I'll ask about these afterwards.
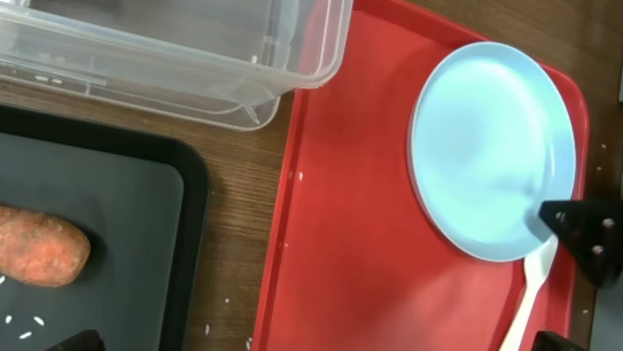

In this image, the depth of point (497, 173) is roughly 15.1 in.
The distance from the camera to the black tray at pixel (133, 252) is 10.6 in.
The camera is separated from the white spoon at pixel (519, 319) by 14.7 in.
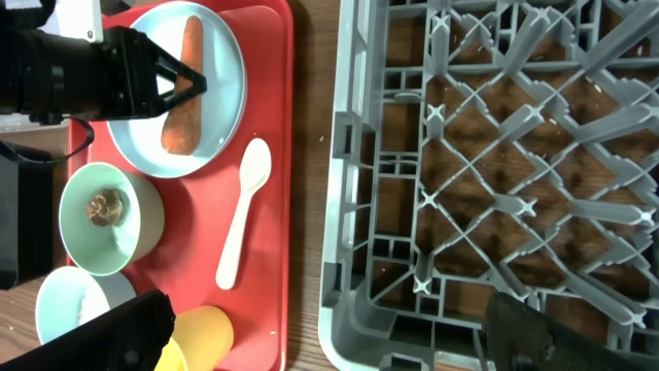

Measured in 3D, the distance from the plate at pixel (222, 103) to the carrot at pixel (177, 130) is 2.1 in.
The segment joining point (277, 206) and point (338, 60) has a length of 6.5 in.
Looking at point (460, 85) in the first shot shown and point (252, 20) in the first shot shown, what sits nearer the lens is point (252, 20) in the first shot shown.
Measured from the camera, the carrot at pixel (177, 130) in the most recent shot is 12.8 in away.
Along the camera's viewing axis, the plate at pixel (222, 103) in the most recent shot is 13.7 in out.
